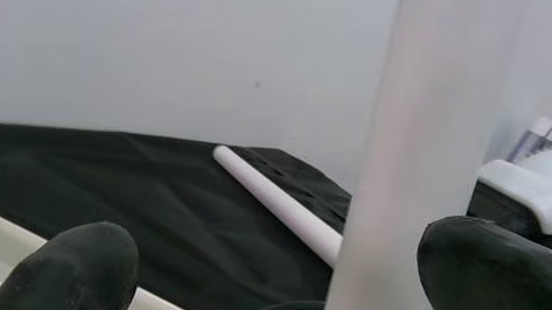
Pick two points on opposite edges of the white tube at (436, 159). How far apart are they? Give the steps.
Actual size ≈ 3.0 cm
Edges: (369, 139), (476, 171)
Apparent size = √((476 - 369)² + (171 - 139)²) = 112 px
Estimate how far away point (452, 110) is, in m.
0.123
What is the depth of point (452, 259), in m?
0.088
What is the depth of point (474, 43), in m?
0.118
